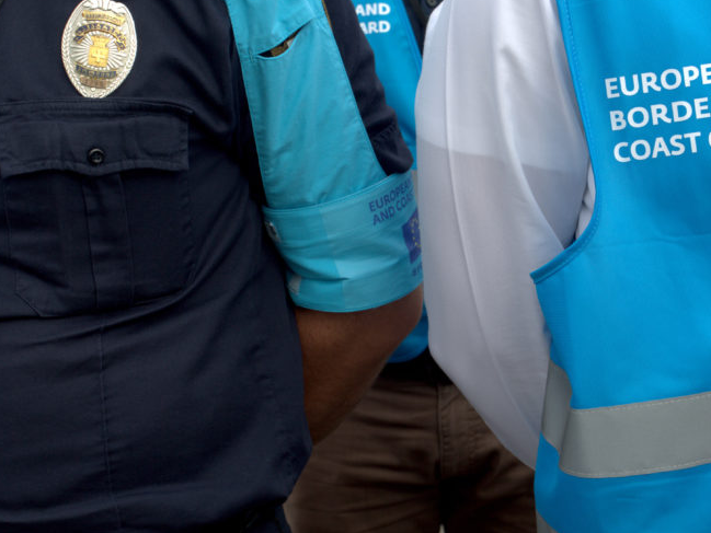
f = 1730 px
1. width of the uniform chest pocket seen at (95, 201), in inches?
about 5.1 in
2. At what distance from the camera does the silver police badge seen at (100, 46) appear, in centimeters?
about 122.8 cm
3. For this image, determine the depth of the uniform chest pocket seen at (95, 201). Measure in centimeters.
about 123.6 cm
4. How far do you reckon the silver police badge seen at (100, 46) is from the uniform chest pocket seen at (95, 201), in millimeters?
about 110 mm
